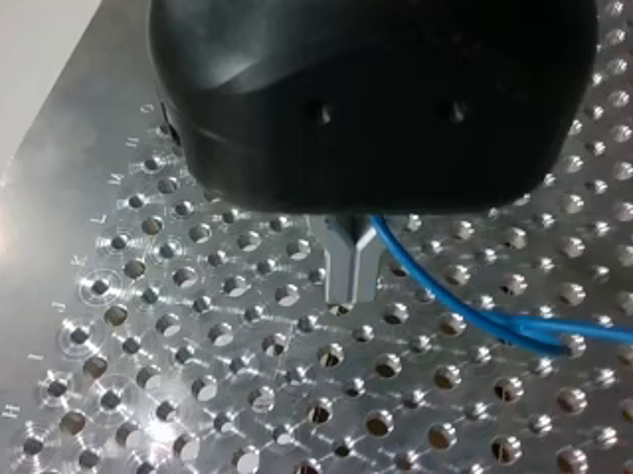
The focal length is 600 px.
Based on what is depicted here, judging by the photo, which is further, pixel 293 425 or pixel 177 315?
pixel 177 315

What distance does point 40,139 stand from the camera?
0.267 meters

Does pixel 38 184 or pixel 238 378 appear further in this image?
pixel 38 184

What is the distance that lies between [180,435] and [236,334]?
3.9 cm

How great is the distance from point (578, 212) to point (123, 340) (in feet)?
0.591

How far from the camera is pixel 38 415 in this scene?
20.3cm

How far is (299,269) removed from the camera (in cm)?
23.0

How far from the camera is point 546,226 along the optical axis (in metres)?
0.236

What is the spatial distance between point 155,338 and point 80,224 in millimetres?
62

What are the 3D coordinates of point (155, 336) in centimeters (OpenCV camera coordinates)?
(-5.9, 3.6, 21.7)

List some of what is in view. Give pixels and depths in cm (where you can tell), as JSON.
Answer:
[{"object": "cable", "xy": [461, 305]}, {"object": "table", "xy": [179, 378], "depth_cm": 20.9}]

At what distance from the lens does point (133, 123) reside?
26.9cm

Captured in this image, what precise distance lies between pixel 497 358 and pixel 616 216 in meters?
0.078

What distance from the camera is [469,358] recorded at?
0.692ft

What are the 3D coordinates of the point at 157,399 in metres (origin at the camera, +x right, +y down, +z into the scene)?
(-0.055, 0.056, 0.205)

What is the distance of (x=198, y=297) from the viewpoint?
22.5cm

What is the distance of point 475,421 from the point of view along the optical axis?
19.9 centimetres

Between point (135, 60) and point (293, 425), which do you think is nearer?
point (293, 425)
